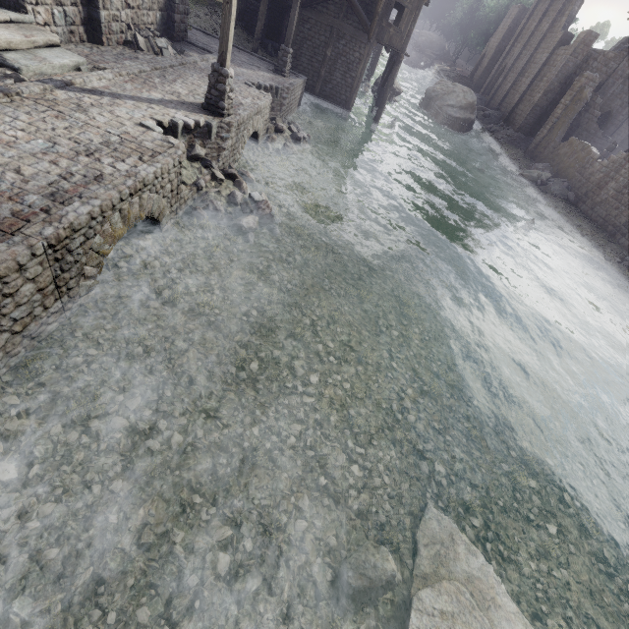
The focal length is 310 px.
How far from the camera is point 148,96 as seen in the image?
9.48m

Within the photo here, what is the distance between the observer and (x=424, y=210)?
16734 mm

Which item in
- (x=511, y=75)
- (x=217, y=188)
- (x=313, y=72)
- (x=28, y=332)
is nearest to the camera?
(x=28, y=332)

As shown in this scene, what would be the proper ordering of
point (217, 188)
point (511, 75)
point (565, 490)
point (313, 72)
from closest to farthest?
point (565, 490) < point (217, 188) < point (313, 72) < point (511, 75)

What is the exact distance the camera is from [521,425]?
335 inches

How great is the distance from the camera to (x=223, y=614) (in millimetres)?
4070

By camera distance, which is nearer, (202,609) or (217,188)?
(202,609)

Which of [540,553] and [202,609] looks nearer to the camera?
[202,609]

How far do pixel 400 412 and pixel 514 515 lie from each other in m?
3.03

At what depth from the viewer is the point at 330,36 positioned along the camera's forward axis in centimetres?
2055

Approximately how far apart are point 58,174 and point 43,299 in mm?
2485

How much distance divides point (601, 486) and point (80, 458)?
11493 millimetres

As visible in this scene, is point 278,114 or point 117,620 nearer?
point 117,620

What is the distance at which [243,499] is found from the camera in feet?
16.4

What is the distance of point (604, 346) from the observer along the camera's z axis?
42.9 ft

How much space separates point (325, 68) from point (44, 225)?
2356cm

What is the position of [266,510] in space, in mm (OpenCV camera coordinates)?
(-760, 3124, 5012)

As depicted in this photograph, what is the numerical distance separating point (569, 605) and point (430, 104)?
4529 cm

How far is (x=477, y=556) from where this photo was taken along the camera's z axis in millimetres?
5508

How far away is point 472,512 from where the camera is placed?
633 cm

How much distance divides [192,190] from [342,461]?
26.6 ft

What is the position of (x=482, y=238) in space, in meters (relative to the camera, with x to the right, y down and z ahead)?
(9.08, -4.13, 17.05)

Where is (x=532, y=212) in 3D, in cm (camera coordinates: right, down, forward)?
(1578, -737, 2280)
